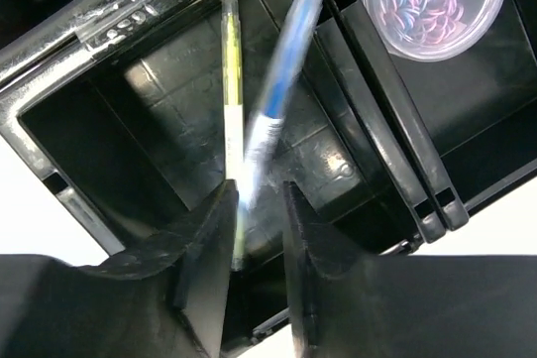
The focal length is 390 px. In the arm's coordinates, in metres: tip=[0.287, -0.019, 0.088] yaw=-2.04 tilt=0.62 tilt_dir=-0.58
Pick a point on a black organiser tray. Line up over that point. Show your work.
Black organiser tray: pixel (494, 108)
Spot straight below the gripper: (253, 139)
Offset right in the picture ≈ 0.147 m
Offset up in the picture ≈ 0.015 m
Picture right, in the arm's axes = (cos(yaw), sin(yaw)) = (cos(-2.04), sin(-2.04)) = (-0.452, -0.892)
Picture up, in the arm's axes = (-sin(yaw), cos(yaw)) = (0.892, -0.452)
Move = offset right · picture right + offset up · picture up = 0.147 · (-0.452, -0.892) + 0.015 · (0.892, -0.452) = (-0.053, -0.138) m
New position = tip + move = (0.287, -0.019) + (-0.053, -0.138) = (0.234, -0.157) m
Distance to move = √((-0.053)² + (-0.138)²) = 0.148 m
Lined up to begin with (within 0.02 m)? 0.148 ≥ 0.02, so no
